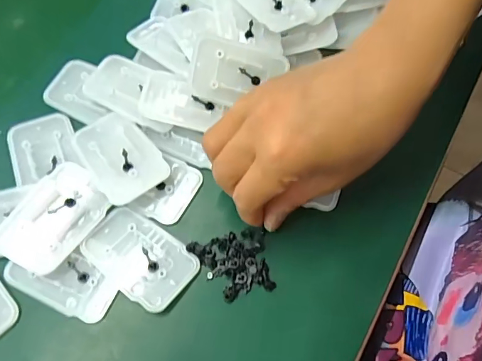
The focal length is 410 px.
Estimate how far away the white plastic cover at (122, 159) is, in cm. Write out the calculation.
Endpoints: (98, 119), (144, 193)
Real size ≈ 5.8 cm
Apparent size = √((144 − 98)² + (193 − 119)²) = 87 px
Distance = focal length × real size ÷ apparent size = 410 × 5.8 ÷ 87 = 27.3 cm
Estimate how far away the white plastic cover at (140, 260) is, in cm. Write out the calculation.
Endpoints: (102, 222), (180, 294)
Real size ≈ 6.6 cm
Apparent size = √((180 − 102)² + (294 − 222)²) = 106 px
Distance = focal length × real size ÷ apparent size = 410 × 6.6 ÷ 106 = 25.5 cm
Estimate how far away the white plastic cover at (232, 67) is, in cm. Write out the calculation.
Endpoints: (194, 49), (288, 71)
Real size ≈ 6.8 cm
Apparent size = √((288 − 194)² + (71 − 49)²) = 97 px
Distance = focal length × real size ÷ apparent size = 410 × 6.8 ÷ 97 = 28.7 cm
